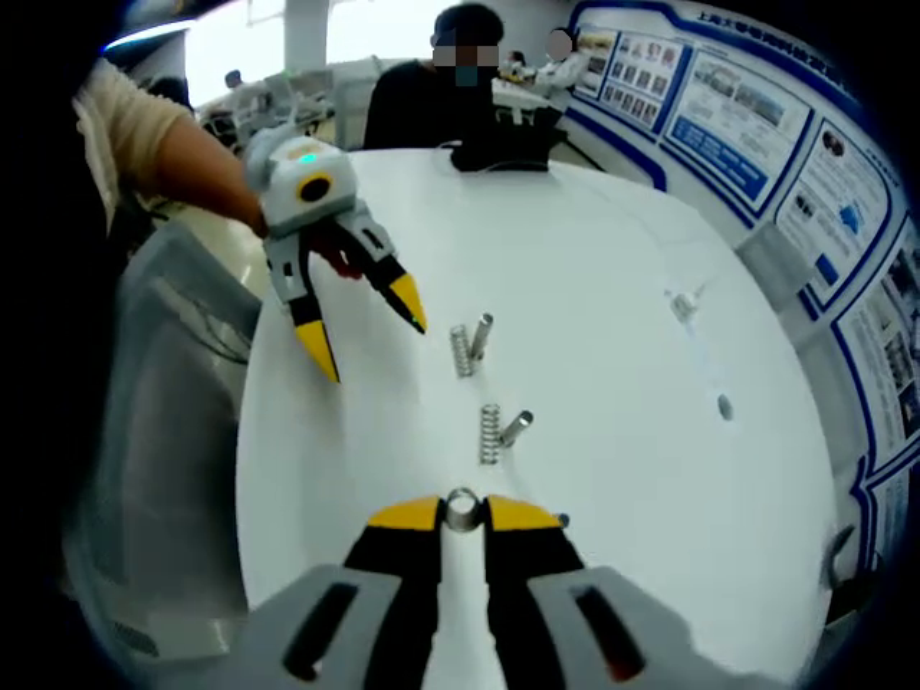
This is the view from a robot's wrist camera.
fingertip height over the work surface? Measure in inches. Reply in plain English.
The fingertips are 5 inches off the work surface.
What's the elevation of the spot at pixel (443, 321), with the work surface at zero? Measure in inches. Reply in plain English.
Measured up from the work surface, the spot at pixel (443, 321) is at 0 inches.
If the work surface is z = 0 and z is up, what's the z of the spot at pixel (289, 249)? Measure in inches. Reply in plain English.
Measured up from the work surface, the spot at pixel (289, 249) is at 4 inches.
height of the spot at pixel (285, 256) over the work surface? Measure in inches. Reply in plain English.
Measured up from the work surface, the spot at pixel (285, 256) is at 4 inches.
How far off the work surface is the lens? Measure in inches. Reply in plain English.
The camera is 10 inches above the work surface.
